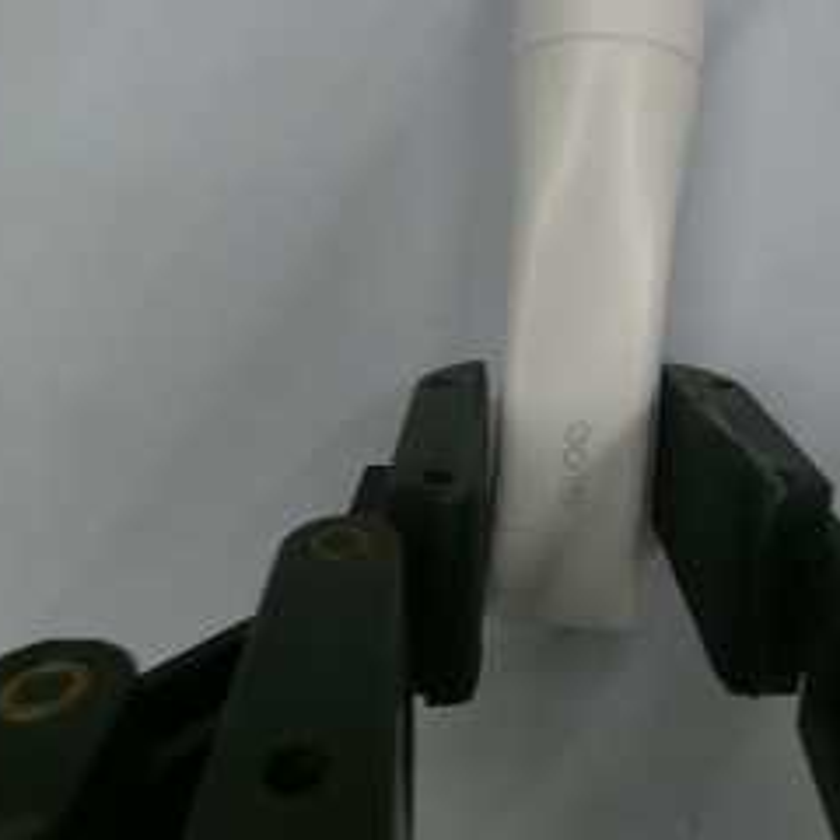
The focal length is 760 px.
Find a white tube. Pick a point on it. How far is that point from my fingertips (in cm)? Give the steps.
Where the fingertips would meet: pixel (590, 463), depth ≈ 11.2 cm
White tube: pixel (593, 334), depth ≈ 9.3 cm
Ahead = object depth − fingertip depth = 9.3 − 11.2 = -1.9 cm
Right of the fingertips ≈ -0.2 cm
Down from the fingertips ≈ -1.7 cm
Distance = √(ahead² + right² + down²) = √((-1.9)² + (-0.2)² + (-1.7)²) = 2.6 cm
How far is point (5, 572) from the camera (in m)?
0.120
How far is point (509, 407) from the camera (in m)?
0.095
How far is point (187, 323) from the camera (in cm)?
11.6
